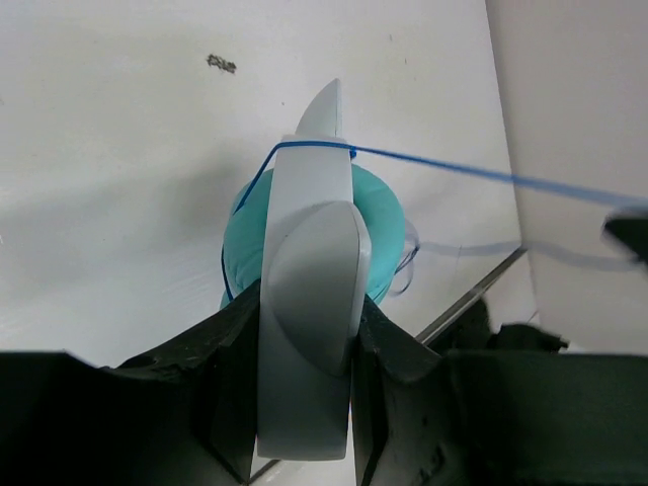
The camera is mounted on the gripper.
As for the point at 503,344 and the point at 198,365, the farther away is the point at 503,344.
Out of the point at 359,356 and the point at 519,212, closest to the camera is the point at 359,356.
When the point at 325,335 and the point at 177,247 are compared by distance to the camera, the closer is the point at 325,335.
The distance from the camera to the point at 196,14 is thirty-five centimetres.
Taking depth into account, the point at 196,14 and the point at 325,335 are thirty-five centimetres apart.
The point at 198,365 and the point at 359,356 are four centimetres apart.
